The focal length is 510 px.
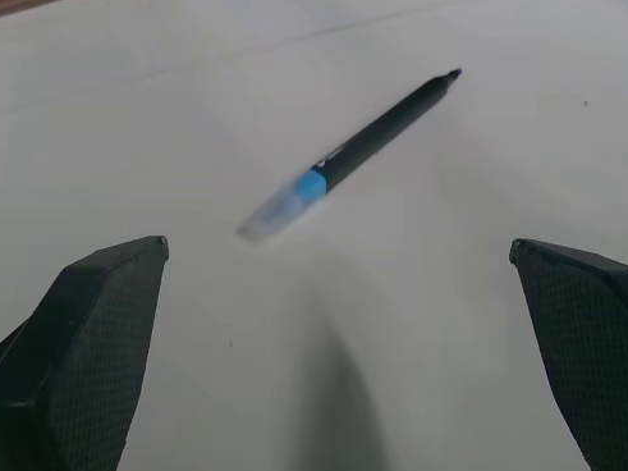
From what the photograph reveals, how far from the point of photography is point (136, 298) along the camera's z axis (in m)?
0.08

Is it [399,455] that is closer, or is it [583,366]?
[583,366]

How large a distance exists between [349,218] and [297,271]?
31 mm

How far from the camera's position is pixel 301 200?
19.2 cm

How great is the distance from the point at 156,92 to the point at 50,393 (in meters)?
0.21

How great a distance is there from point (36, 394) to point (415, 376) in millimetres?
107

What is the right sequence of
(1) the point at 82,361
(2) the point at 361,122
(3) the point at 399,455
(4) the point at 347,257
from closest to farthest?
(1) the point at 82,361 < (3) the point at 399,455 < (4) the point at 347,257 < (2) the point at 361,122

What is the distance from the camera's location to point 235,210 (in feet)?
0.62

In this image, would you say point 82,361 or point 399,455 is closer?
point 82,361

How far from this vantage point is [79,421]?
63 mm

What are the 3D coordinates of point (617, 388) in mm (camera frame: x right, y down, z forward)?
(42, 21, 72)

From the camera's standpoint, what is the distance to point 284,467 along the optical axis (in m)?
0.13

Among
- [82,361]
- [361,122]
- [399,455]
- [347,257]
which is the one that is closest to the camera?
[82,361]

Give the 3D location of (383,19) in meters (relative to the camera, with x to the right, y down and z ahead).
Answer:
(0.039, -0.121, 0.280)

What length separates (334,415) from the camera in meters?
0.14

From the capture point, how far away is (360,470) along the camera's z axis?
128 mm

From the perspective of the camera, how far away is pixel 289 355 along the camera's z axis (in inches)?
5.81

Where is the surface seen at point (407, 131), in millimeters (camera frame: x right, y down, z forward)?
(40, -45, 217)

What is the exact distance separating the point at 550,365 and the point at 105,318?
0.244 ft

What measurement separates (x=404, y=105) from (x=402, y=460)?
0.494 ft

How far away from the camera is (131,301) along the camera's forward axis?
8.1cm

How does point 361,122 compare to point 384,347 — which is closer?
point 384,347

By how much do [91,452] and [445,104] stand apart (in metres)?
0.20
